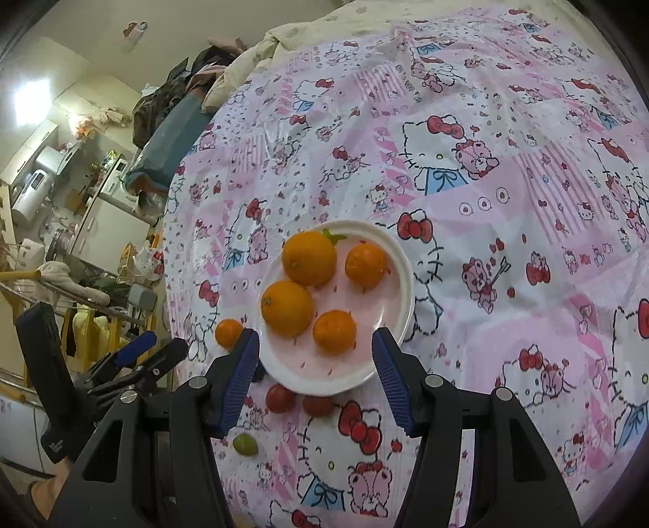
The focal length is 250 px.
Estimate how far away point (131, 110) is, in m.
1.96
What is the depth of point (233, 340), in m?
0.31
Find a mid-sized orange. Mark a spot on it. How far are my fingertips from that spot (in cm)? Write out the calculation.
Where the fingertips would meet: at (316, 339), depth ≈ 12.9 cm
Mid-sized orange: at (366, 262), depth ≈ 24.1 cm
Ahead = object depth - fingertip depth = 24.1 - 12.9 = 11.2 cm
Right of the fingertips ≈ 4.9 cm
Down from the fingertips ≈ -4.4 cm
Distance = √(ahead² + right² + down²) = √(11.2² + 4.9² + (-4.4)²) = 13.0 cm
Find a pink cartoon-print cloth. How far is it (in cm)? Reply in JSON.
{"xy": [478, 134], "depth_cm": 22.3}
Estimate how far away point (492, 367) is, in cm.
16.0
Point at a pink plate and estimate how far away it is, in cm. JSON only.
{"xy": [296, 362], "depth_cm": 27.0}
